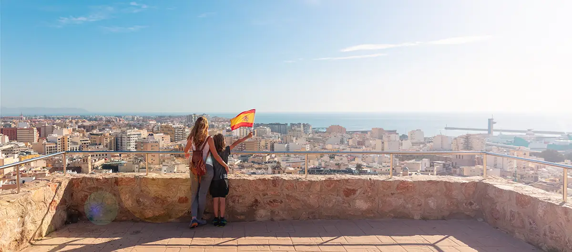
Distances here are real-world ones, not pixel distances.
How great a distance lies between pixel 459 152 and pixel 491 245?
145 centimetres

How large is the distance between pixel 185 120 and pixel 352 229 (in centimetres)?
3373

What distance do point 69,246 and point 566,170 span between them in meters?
5.82

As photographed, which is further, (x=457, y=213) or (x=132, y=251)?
(x=457, y=213)

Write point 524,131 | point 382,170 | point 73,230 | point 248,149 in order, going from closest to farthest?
point 73,230
point 382,170
point 248,149
point 524,131

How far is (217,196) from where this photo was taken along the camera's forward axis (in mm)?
4523

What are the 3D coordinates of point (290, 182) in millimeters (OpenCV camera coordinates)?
(60, 839, 4906)

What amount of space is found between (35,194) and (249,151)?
106 inches

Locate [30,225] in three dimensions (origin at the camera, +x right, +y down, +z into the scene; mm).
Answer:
(-2976, 1162, 3842)

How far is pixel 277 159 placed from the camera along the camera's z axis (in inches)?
210

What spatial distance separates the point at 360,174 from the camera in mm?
5137

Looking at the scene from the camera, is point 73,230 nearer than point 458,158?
Yes

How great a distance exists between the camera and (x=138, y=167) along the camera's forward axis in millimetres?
5242

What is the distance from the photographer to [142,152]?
4582 mm

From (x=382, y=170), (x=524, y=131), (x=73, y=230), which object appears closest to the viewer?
(x=73, y=230)

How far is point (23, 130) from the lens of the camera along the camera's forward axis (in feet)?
112

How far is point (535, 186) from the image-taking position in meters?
4.62

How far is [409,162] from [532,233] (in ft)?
7.41

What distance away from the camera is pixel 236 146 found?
4887mm

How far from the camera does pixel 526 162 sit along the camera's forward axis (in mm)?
4832

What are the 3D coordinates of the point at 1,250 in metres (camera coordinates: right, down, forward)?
(-2.89, 1.26, 3.35)

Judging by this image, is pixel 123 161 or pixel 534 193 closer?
pixel 534 193

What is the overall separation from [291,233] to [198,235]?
1191 millimetres
